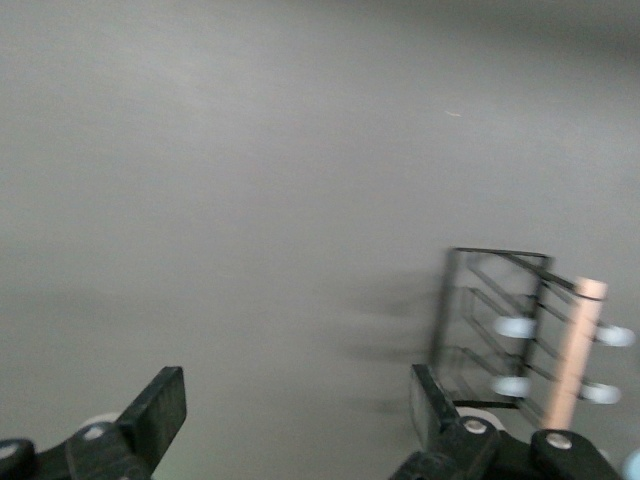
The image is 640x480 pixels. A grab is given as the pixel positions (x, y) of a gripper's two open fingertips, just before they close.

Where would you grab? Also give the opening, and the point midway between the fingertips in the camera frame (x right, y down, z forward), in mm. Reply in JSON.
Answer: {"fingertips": [[524, 344], [541, 316]], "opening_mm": 46, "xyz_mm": [292, 120, 537]}

